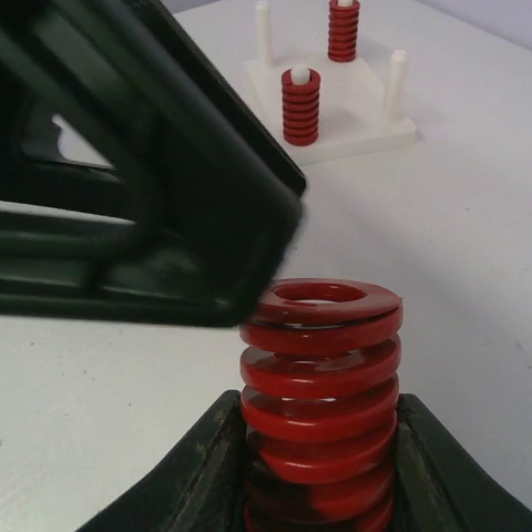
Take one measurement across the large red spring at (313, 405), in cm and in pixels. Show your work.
Physical span: about 2.7 cm
Edge pixels: (242, 405), (396, 405)
Span in the image = 396 - 242 = 154 px
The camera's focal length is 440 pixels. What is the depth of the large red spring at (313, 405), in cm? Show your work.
Depth = focal length * physical span / span in the image = 440 * 2.7 / 154 = 7.7 cm
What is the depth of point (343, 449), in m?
0.072
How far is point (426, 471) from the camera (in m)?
0.061
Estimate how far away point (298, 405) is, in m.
0.074
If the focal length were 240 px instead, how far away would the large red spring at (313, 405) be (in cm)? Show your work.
Depth = focal length * physical span / span in the image = 240 * 2.7 / 154 = 4.2 cm
